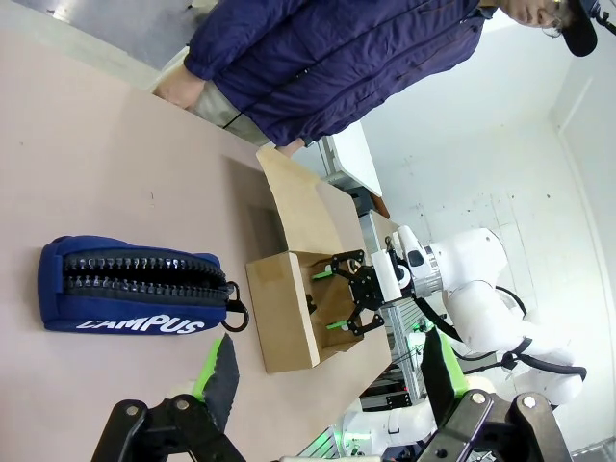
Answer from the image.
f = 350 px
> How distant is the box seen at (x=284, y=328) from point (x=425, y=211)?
About 3.116 metres, straight-line.
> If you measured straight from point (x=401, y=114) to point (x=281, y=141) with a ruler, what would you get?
2.148 metres or so.
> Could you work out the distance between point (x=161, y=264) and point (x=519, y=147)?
That's roughly 3.622 metres.
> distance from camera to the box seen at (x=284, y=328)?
Approximately 0.523 metres.
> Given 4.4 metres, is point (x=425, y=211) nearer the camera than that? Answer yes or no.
yes
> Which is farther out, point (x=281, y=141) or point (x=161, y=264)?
Point (x=281, y=141) is deeper.
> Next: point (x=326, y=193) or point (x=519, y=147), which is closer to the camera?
Point (x=326, y=193) is nearer the lens.
